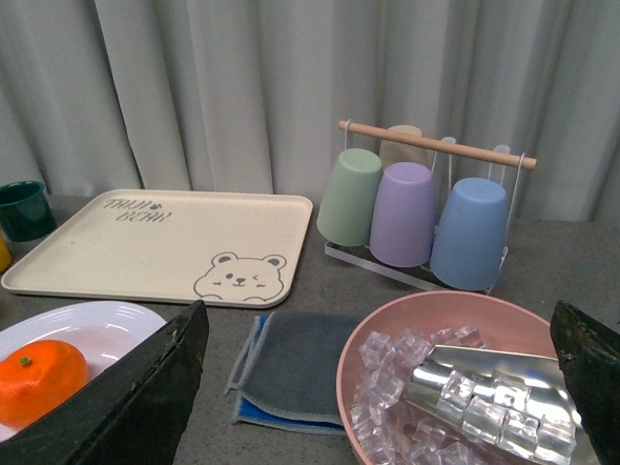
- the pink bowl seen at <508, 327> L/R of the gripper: right
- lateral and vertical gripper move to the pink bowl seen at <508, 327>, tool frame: right: 0.145 m, then down: 0.203 m
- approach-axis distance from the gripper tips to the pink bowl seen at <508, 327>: 0.199 m
